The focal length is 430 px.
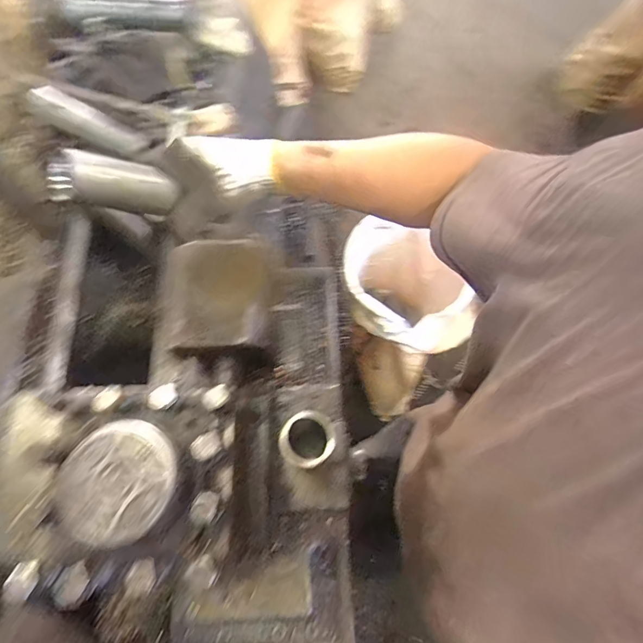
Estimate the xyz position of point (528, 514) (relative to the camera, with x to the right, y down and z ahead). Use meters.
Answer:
(0.122, 0.113, 0.252)

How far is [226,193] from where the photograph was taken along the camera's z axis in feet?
1.313

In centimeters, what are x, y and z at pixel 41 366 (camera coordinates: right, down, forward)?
(-38.0, 6.1, 58.3)

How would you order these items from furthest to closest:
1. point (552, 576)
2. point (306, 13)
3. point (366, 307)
1. point (306, 13)
2. point (366, 307)
3. point (552, 576)

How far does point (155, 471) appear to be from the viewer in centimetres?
31.9

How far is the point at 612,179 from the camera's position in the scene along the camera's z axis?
236 mm

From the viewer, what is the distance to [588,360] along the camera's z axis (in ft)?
0.742

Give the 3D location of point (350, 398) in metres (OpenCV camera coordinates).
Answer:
(0.098, 0.260, 1.446)

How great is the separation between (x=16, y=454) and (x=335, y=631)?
1.362ft

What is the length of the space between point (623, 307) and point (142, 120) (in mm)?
667

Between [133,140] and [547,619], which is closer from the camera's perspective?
[547,619]

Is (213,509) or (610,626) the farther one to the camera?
(213,509)

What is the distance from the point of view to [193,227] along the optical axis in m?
0.421

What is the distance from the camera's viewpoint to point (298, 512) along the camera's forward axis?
50.2 centimetres

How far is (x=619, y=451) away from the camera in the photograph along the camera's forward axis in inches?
8.18

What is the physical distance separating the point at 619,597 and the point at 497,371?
5.39 inches

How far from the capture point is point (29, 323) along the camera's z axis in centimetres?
58.8

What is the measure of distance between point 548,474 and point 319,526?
1.083 feet

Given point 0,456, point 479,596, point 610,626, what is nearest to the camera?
point 610,626

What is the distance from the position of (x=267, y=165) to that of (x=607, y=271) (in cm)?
29.1

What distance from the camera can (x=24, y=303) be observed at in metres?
0.595

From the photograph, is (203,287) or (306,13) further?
(306,13)

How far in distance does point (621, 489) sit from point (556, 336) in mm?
84
